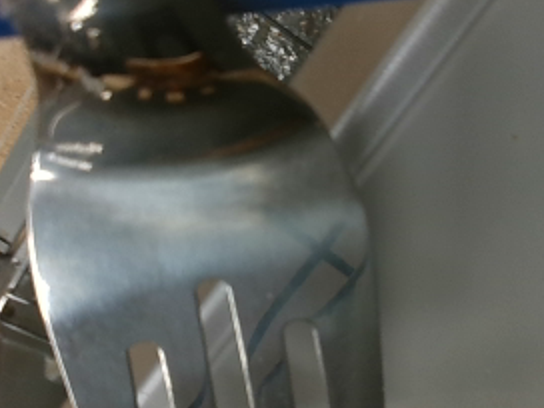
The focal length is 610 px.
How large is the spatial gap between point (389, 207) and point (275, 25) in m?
0.178

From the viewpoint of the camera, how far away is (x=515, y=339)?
14.7 centimetres

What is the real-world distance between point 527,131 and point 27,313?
21.9cm

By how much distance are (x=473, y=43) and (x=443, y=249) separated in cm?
4.4

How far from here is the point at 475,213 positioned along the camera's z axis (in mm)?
130

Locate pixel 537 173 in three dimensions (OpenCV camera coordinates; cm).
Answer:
(5.6, -0.7, 12.8)

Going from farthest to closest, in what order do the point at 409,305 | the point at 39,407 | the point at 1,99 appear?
the point at 1,99 > the point at 39,407 > the point at 409,305

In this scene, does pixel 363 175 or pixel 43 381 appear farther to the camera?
pixel 43 381

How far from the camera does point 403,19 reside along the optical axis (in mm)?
114

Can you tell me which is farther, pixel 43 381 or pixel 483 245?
pixel 43 381

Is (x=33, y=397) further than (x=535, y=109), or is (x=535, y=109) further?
(x=33, y=397)

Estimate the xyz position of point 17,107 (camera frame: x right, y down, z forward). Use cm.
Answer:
(-14.3, -5.5, 35.2)

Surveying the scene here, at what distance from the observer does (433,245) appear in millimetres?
132

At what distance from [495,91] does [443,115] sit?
0.011 m

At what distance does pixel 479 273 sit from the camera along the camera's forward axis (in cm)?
13.7

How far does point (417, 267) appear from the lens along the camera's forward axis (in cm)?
13.4

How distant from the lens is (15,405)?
23.4 cm

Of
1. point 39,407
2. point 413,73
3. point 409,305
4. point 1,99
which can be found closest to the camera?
point 413,73

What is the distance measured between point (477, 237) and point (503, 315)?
0.078 feet

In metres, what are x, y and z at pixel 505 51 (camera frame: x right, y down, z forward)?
(0.044, -0.029, 0.115)

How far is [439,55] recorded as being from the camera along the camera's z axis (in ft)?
0.377

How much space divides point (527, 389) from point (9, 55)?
1.000 ft

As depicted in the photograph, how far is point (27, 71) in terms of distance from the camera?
1.128 ft
